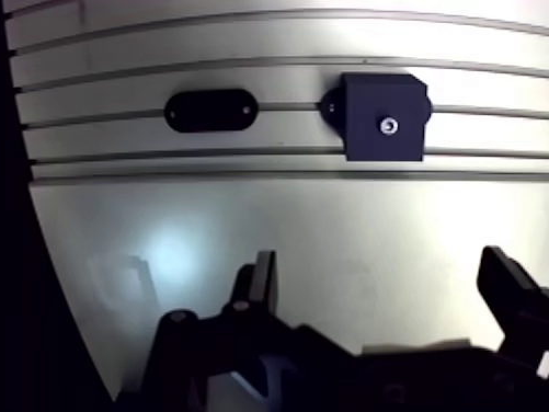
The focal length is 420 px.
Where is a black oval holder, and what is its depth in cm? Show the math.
Location: (209, 109)
Opposite edges: (211, 89), (211, 132)
Span in pixels = 132 − 89 = 43 px
True span ≈ 4.6 cm
Distance from the camera = focal length × true span ÷ span in pixels = 420 × 4.6 ÷ 43 = 44.9 cm
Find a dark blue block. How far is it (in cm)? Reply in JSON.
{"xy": [382, 114], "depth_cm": 37.1}
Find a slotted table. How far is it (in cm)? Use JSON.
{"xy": [315, 252], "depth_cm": 51.3}
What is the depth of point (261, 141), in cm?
46.0
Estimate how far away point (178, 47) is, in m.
0.41
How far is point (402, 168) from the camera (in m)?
0.47
